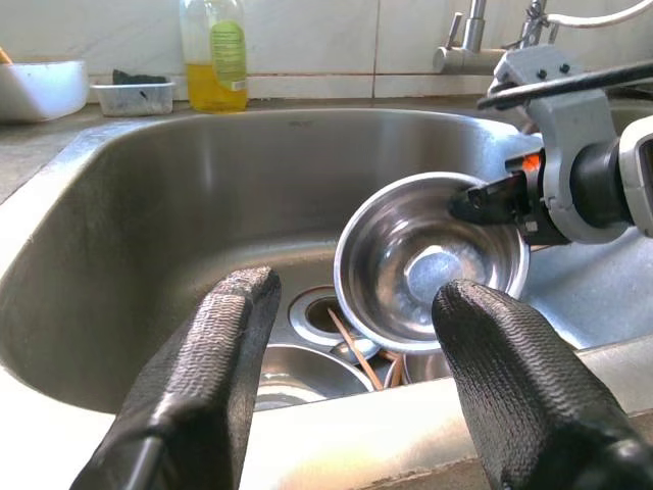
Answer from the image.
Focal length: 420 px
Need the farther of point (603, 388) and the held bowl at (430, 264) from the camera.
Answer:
The held bowl at (430, 264), it's more distant.
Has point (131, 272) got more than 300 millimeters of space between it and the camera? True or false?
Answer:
true
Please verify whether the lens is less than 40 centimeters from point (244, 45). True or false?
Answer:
false
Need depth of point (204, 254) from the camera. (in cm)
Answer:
Around 51 centimeters.
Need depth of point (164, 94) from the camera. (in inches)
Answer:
Point (164, 94) sits about 18 inches away.
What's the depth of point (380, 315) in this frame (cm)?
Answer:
Looks like 31 centimeters.
